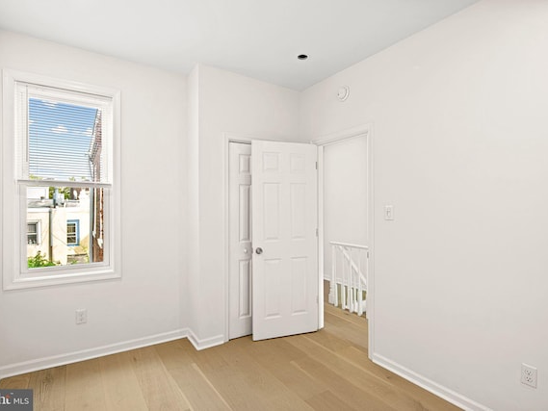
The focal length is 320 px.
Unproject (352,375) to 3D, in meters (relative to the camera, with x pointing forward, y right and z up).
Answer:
(2.55, 0.61, -1.34)

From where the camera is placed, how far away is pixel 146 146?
3103mm

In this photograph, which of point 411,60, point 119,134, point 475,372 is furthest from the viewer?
point 119,134

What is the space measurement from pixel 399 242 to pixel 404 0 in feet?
5.60

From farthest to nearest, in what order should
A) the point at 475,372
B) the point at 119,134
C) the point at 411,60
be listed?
the point at 119,134, the point at 411,60, the point at 475,372

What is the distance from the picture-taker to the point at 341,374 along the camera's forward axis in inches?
101

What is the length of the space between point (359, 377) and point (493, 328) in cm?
104

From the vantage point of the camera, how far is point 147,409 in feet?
6.99

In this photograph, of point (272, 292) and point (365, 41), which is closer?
point (365, 41)

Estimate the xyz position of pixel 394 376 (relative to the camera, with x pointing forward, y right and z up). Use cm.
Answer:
(254, 94, -134)

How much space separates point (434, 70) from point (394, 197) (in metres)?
0.98

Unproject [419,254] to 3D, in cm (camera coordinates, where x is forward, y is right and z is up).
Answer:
(245, 110, -37)

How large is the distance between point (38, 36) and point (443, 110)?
3.16 meters

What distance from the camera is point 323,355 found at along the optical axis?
2.90m

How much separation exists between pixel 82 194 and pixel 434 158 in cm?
296

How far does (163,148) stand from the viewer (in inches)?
126

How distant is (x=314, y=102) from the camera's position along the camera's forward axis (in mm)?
3525

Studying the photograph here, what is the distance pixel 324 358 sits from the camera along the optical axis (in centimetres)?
284

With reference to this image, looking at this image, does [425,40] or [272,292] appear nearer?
[425,40]

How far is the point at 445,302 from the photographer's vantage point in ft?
7.47

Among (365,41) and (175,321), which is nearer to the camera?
(365,41)

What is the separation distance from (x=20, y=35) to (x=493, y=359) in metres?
4.10

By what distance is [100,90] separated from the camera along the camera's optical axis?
9.45ft
